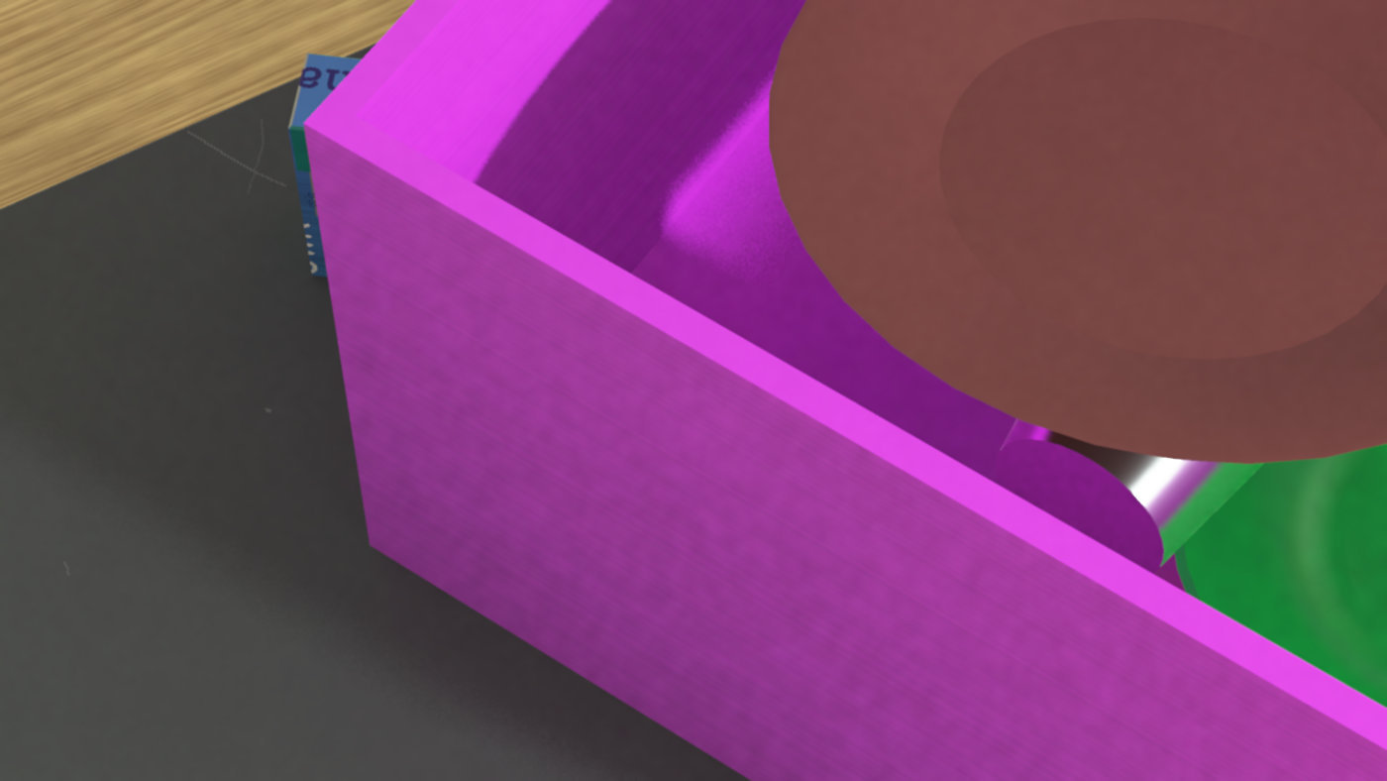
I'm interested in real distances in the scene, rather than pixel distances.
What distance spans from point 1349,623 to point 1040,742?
153mm

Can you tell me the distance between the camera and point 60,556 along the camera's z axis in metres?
1.191

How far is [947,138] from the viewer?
1.065 m

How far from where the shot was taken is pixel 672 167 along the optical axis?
4.021ft

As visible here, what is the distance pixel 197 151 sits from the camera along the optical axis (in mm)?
1272

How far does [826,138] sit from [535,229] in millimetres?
100

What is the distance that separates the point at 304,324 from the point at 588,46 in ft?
0.556

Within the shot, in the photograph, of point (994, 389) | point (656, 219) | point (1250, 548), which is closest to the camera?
point (994, 389)

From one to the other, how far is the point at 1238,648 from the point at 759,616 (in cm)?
17.8

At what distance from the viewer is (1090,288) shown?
1.032 m

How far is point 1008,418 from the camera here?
1212 mm

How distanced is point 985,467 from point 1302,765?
0.278 metres

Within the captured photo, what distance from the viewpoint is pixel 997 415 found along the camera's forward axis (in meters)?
1.212

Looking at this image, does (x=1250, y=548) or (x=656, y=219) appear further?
(x=656, y=219)

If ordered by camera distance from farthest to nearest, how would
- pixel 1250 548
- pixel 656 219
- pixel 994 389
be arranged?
pixel 656 219, pixel 1250 548, pixel 994 389

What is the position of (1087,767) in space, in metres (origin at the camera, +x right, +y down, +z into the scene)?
(0.102, 0.098, 1.009)

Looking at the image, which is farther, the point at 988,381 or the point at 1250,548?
the point at 1250,548

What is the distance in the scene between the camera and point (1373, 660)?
112.2 centimetres

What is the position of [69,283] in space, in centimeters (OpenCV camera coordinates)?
(-20.0, -3.4, 124.5)

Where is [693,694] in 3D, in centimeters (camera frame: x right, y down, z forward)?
(0.0, 8.8, 112.8)

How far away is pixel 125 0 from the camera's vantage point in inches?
86.34

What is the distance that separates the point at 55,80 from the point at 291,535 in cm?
102.0
